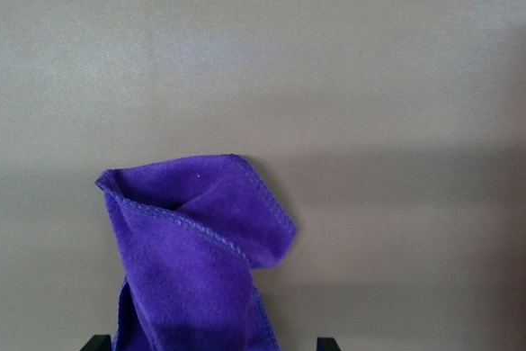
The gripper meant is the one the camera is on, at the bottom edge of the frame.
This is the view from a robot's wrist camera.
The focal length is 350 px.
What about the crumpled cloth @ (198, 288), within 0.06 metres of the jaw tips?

Yes

